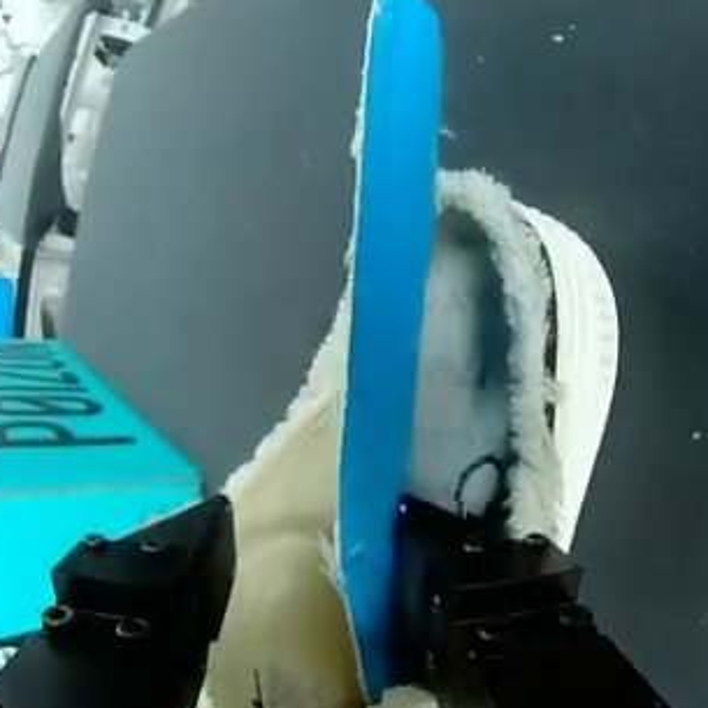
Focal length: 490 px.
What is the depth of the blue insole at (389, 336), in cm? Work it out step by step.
Physical span ≈ 1.3 cm
Opposite edges: (348, 334), (420, 338)
Span in the image = √((420 − 348)² + (338 − 334)²) = 72 px
Depth = focal length × physical span / span in the image = 490 × 1.3 / 72 = 8.8 cm
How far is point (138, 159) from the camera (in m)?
0.426
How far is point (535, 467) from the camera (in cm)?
9.2
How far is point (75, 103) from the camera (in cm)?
98.4
